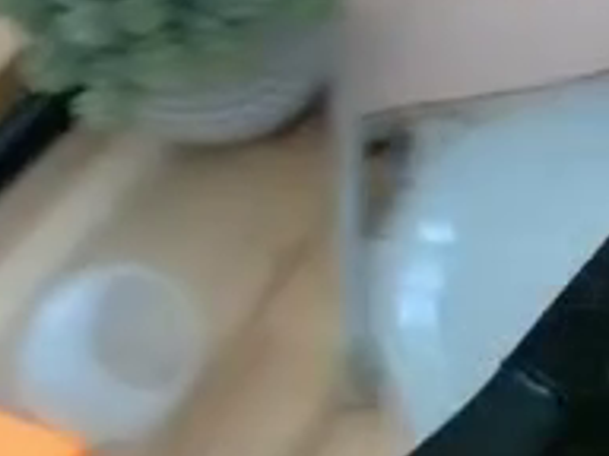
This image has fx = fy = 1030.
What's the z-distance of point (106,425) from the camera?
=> Approximately 35.7 cm
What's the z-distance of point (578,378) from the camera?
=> Approximately 7.1 cm
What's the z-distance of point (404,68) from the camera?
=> Approximately 45.7 cm
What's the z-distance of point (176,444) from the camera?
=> Approximately 37.0 cm
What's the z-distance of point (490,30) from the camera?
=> Approximately 46.4 cm
